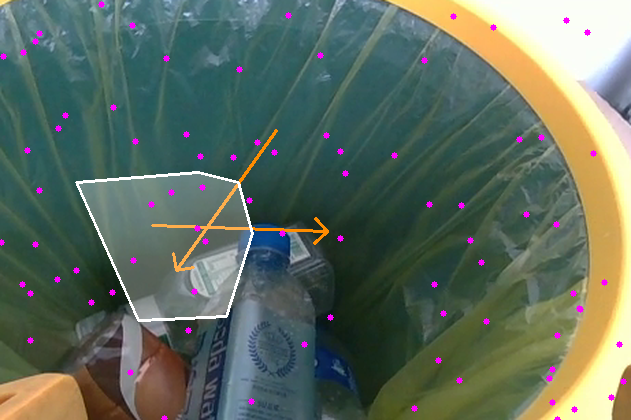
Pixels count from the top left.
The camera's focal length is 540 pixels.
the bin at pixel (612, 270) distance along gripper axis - 8 centimeters.
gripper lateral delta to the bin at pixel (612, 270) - 9 centimeters to the right.
